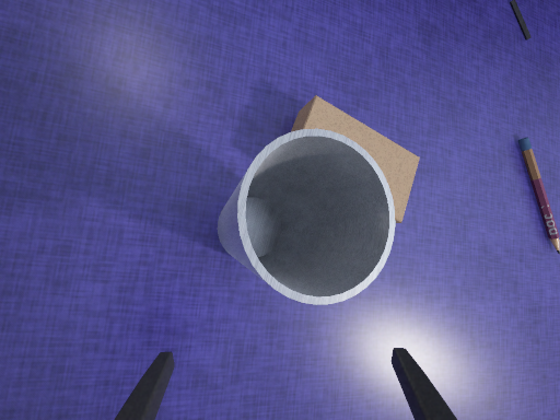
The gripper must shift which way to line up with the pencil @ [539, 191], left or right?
right

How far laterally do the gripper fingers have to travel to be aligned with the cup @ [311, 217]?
right 2 cm

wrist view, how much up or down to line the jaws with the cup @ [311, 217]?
up 2 cm

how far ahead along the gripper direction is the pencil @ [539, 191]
22 cm

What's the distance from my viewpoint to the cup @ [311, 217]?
19 cm

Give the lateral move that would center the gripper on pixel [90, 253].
left 12 cm

